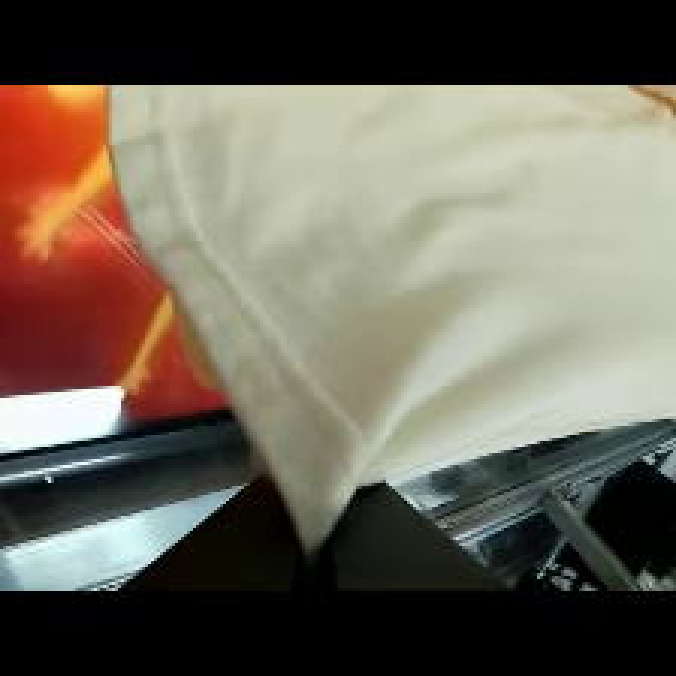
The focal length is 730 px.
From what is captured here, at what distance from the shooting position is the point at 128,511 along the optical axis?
30.3cm

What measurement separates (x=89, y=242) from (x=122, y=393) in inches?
2.59

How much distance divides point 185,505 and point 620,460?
52.4cm

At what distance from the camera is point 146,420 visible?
0.277 metres

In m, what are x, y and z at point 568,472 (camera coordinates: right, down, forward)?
(0.227, 0.110, 0.648)

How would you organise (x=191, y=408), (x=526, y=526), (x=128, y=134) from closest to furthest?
(x=128, y=134), (x=191, y=408), (x=526, y=526)

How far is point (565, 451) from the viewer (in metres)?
0.621

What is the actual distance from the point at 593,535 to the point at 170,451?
431mm

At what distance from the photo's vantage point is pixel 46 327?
0.226m

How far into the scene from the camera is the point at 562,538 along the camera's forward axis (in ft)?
2.246

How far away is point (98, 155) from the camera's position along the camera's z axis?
0.661 ft

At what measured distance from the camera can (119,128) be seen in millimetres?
200

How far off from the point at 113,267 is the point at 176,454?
3.97 inches

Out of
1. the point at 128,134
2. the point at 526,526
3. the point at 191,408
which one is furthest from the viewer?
the point at 526,526

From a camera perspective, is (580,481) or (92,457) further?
(580,481)

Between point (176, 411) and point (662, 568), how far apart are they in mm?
596

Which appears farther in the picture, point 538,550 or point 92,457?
point 538,550

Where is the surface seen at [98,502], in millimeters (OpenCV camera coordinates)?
(-86, 61, 288)

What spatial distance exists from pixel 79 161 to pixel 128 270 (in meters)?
0.041

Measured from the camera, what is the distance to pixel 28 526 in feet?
0.898

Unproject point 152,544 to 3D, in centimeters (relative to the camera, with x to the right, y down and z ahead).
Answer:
(-7.3, 8.8, 32.6)

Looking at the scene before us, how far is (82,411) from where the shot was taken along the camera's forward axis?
25.6 cm
